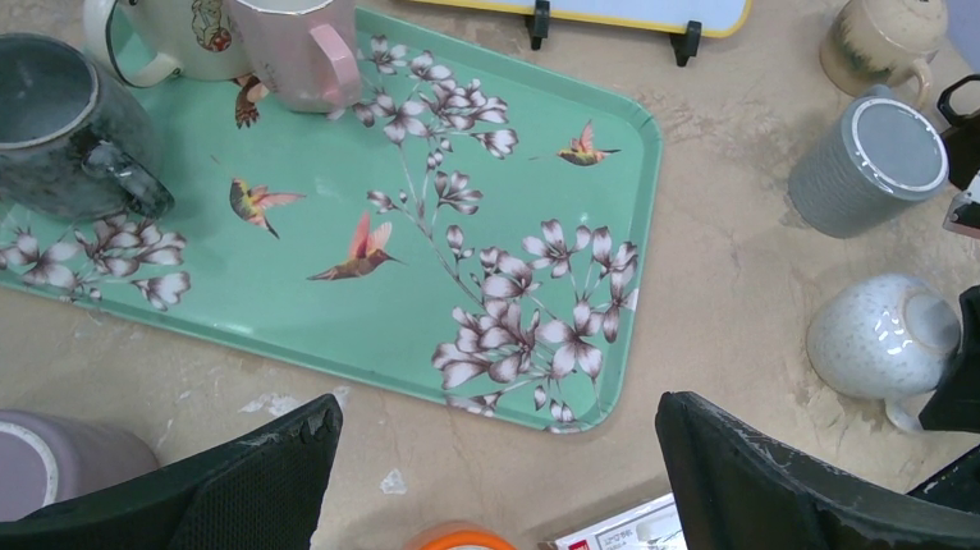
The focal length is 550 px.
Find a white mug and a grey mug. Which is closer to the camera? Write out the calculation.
White mug: at (883, 335), depth ≈ 40.1 cm
Grey mug: at (73, 140), depth ≈ 30.6 cm
Depths: 30.6 < 40.1
Answer: grey mug
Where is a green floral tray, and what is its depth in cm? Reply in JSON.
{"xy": [397, 246], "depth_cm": 41.4}
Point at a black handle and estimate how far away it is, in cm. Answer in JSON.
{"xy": [955, 118], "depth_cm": 57.7}
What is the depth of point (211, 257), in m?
0.382
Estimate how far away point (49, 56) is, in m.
0.322
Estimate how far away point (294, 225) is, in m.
0.402
